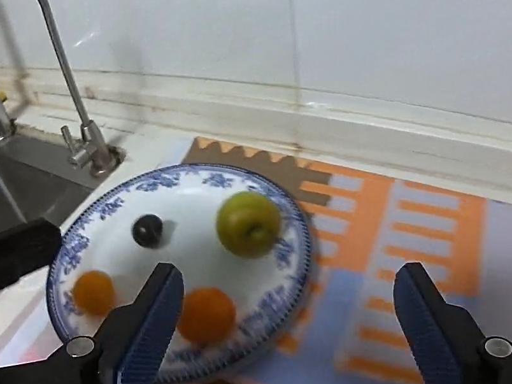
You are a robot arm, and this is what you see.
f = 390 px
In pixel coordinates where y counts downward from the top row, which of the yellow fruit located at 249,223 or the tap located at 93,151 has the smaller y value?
the tap
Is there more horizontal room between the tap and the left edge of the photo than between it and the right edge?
no
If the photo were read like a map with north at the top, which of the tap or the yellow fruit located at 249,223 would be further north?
the tap
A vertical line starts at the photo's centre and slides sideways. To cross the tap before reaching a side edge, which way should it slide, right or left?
left
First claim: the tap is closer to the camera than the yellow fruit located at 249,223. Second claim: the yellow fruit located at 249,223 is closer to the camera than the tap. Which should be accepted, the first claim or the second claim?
the second claim
